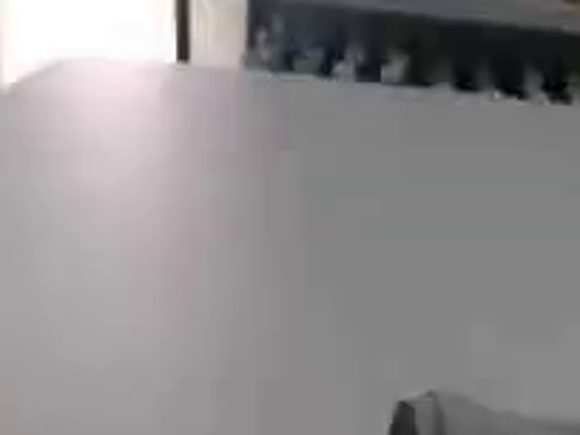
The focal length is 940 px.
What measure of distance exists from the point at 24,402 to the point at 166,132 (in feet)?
0.877

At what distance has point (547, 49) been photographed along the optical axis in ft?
5.105

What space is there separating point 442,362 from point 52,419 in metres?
0.136

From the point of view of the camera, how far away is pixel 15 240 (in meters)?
0.438

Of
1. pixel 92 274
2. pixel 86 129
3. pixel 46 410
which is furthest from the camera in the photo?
pixel 86 129

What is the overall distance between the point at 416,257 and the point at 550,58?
122.4cm

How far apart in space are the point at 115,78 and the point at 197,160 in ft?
0.504

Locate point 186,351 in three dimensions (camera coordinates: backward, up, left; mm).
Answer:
(-356, -49, 36)

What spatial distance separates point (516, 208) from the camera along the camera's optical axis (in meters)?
0.481

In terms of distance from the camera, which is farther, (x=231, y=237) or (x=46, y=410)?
(x=231, y=237)

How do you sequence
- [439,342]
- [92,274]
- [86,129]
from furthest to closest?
[86,129], [92,274], [439,342]

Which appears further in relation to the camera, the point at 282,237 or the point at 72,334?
the point at 282,237

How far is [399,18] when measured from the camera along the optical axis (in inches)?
62.51

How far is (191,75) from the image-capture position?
0.672 meters

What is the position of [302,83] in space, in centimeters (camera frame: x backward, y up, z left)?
(-66.4, 9.1, -1.2)

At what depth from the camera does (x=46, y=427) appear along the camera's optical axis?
314 mm

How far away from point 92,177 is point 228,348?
17.8cm

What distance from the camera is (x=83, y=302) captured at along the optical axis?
38.9 centimetres

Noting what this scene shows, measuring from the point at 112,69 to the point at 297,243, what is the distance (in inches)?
11.28

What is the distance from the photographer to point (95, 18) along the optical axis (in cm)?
211.7

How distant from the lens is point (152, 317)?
37.8cm

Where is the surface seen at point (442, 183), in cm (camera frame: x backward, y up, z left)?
(-51.2, 1.9, -8.4)

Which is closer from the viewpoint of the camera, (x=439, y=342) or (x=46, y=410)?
(x=46, y=410)
